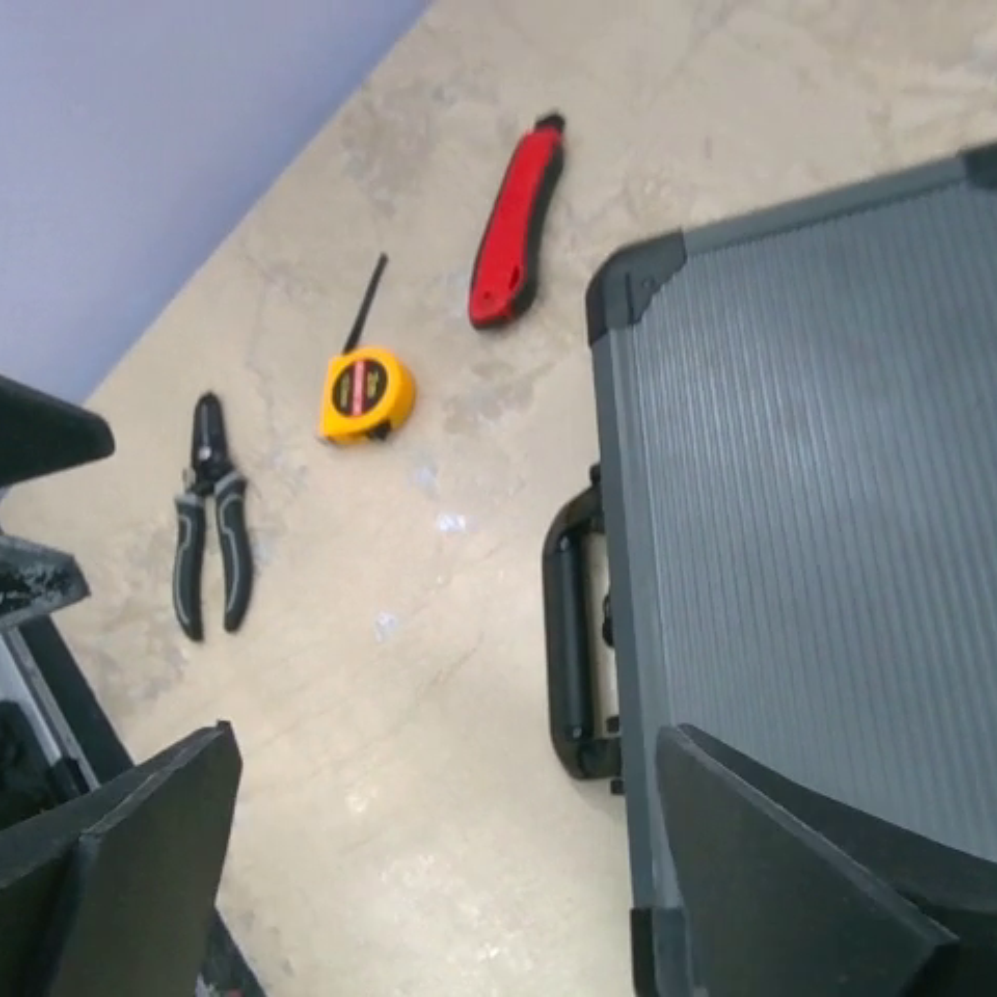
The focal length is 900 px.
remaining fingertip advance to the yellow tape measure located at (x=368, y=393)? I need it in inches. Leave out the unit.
14.8
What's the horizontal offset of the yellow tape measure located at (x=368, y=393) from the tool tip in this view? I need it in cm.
4.9 left
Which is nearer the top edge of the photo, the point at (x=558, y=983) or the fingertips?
the fingertips
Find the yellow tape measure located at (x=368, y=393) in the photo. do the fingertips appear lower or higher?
lower
